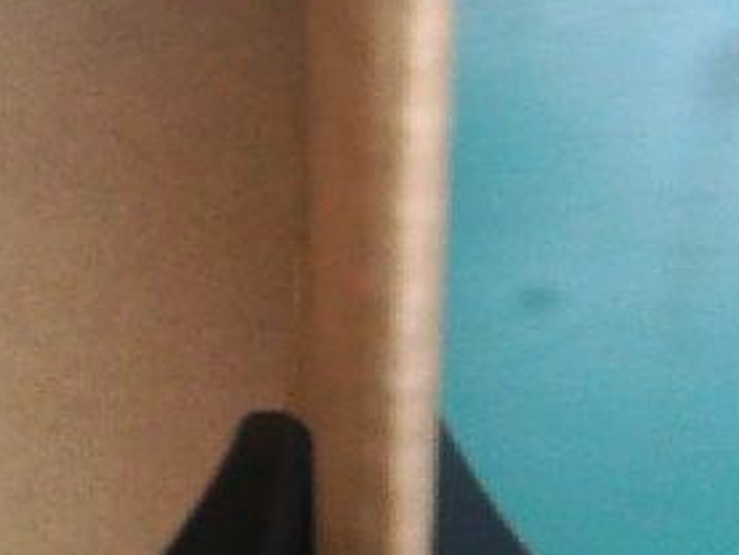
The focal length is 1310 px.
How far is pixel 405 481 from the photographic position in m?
0.093

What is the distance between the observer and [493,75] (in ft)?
0.577

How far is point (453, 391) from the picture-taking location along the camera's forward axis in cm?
19.1

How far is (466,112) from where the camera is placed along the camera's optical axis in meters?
0.177

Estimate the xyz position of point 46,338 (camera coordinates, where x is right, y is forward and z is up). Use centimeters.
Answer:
(-4.4, 18.1, -0.8)

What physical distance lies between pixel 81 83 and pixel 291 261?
0.037m

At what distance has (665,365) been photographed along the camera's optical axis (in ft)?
0.630

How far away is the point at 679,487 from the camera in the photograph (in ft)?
0.652

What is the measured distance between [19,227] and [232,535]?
0.299 ft

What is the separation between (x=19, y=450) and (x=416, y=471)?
0.349ft

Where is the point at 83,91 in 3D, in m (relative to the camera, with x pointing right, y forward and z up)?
(-0.037, 0.169, 0.024)

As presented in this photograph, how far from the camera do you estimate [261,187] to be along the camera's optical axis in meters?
0.175

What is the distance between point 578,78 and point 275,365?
0.188 feet

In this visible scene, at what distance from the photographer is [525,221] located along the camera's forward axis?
183 mm

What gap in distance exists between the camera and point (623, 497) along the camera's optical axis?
7.83 inches

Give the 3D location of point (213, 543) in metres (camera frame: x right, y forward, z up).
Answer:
(-0.011, 0.095, -0.019)
